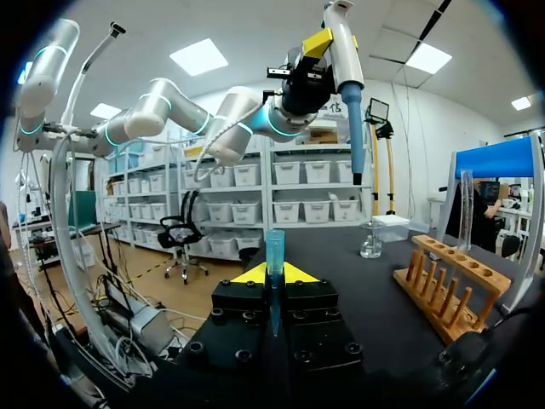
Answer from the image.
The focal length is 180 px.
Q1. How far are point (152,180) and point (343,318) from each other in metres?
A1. Approx. 2.83 meters.

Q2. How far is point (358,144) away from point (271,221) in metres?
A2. Approx. 1.86 meters.

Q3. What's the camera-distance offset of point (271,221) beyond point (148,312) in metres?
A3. Approx. 1.34 meters.

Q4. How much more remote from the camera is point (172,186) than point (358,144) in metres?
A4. Approx. 2.12 meters.

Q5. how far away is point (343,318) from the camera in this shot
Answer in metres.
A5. Approx. 0.20 meters.

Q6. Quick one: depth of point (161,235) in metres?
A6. Approx. 1.61 meters.

